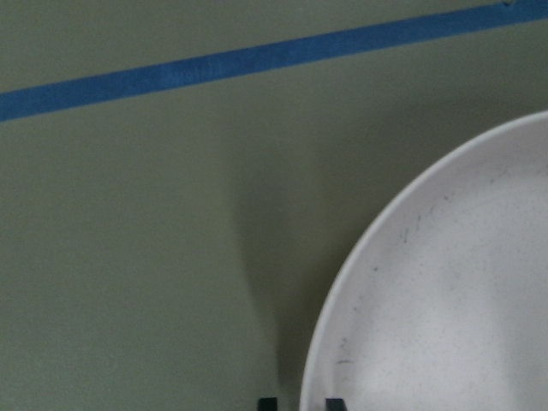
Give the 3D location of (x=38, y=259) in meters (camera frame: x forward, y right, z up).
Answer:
(0.150, -0.089, -0.019)

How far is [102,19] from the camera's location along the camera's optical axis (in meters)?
0.147

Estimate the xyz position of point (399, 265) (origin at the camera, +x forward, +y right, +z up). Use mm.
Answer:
(167, 52, -24)

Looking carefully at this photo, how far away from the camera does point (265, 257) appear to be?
0.162 metres

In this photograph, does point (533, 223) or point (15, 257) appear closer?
point (15, 257)

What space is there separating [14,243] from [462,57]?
0.636ft

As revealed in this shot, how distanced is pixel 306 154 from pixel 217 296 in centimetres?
6.8

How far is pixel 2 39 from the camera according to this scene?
0.467 feet

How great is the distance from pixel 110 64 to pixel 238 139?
5.4cm

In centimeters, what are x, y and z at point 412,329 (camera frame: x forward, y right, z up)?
(17.0, 5.9, -5.2)

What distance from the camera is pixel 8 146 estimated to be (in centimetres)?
14.5

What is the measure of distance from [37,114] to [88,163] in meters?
0.025

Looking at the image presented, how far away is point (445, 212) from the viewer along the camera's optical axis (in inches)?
6.59

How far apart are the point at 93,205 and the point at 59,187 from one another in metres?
0.014

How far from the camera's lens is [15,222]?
14.8 cm

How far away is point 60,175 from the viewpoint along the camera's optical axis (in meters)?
0.149

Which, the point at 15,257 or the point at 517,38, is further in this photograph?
the point at 517,38

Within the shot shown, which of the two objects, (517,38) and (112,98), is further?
(517,38)

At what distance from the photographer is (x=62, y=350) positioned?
15.4 centimetres

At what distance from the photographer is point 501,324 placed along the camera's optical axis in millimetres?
175

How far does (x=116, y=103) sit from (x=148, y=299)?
3.01 inches
